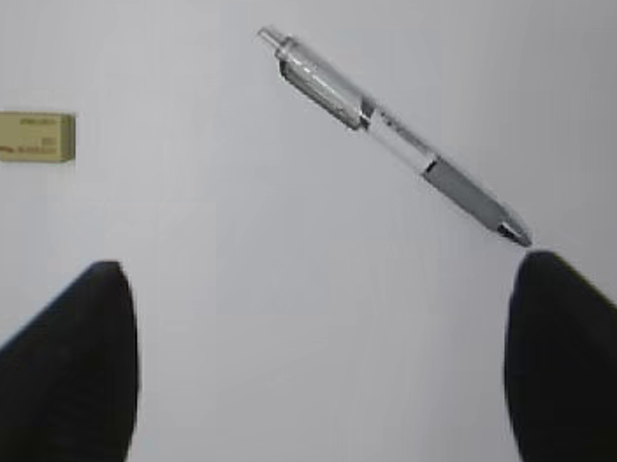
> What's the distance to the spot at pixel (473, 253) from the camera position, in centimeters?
37.7
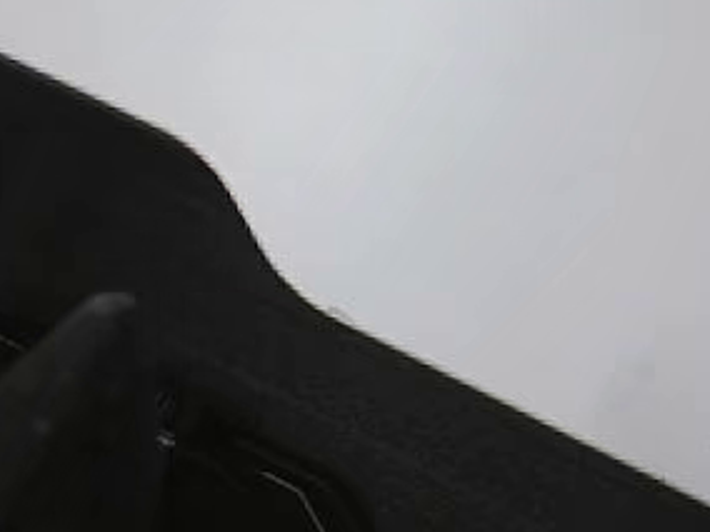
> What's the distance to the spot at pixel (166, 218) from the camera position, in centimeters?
101.7
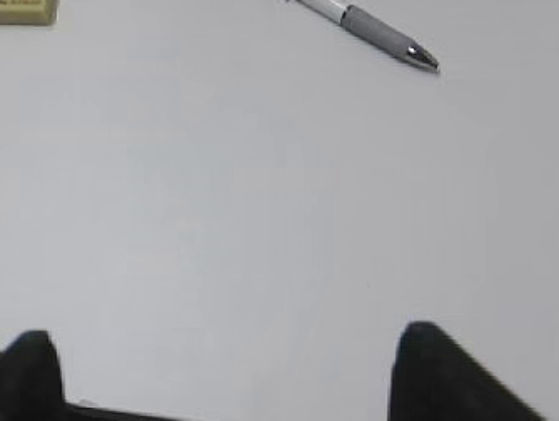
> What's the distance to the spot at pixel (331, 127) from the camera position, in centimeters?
39.5
